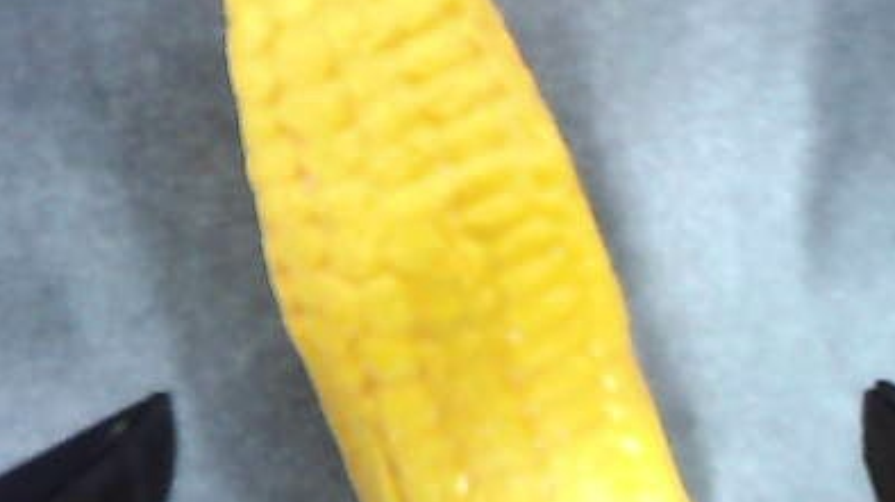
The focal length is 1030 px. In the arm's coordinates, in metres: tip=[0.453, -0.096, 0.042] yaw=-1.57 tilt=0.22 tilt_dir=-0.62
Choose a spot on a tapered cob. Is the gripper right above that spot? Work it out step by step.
Tapered cob: at (462, 350)
Spot straight below the gripper: (496, 349)
Gap right in the image ≈ -0.008 m
Gap up in the image ≈ 0.013 m
Image right, in the arm's axes = (cos(yaw), sin(yaw)) = (cos(-1.57), sin(-1.57)) = (0.001, -1.000)
Image up, in the arm's axes = (-sin(yaw), cos(yaw)) = (1.000, 0.001)
Move = gap right × image right + gap up × image up = -0.008 × (0.001, -1.000) + 0.013 × (1.000, 0.001) = (0.013, 0.008) m
Goal = tip + move = (0.453, -0.096) + (0.013, 0.008) = (0.466, -0.088) m
Length of the move = √(0.013² + 0.008²) = 0.015 m
Lined up (within 0.02 m)? 0.015 < 0.02, so yes
